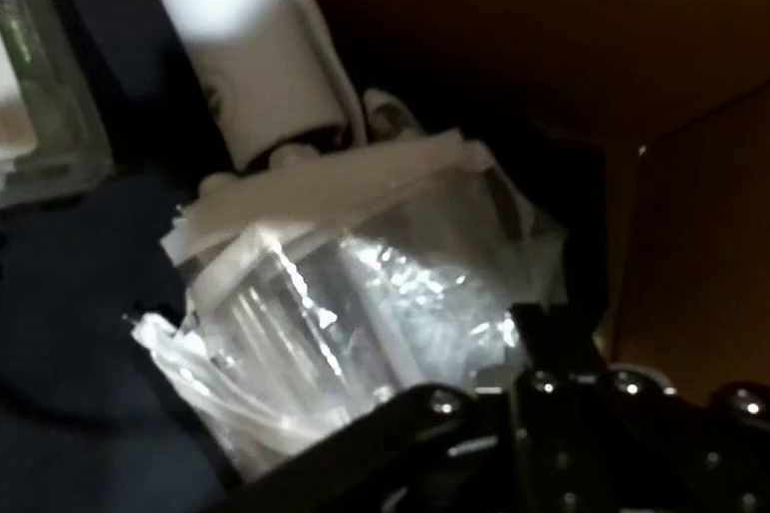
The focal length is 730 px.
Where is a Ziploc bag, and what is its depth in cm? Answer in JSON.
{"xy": [360, 257], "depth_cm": 19.5}
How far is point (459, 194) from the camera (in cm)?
19.8
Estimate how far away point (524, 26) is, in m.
0.243
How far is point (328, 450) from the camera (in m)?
0.108
